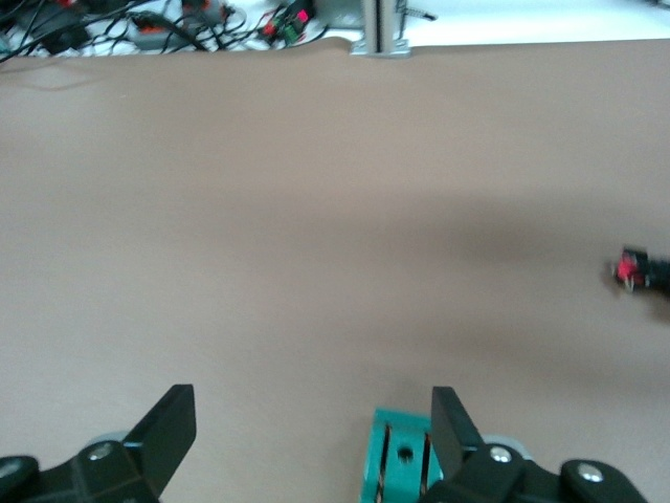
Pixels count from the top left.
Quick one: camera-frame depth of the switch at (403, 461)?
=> 22.1 centimetres
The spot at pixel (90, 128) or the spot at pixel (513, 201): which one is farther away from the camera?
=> the spot at pixel (90, 128)
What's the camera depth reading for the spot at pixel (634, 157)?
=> 40.3 centimetres
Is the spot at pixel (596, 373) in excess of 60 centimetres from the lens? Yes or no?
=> no
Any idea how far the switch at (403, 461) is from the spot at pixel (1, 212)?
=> 49.8 centimetres
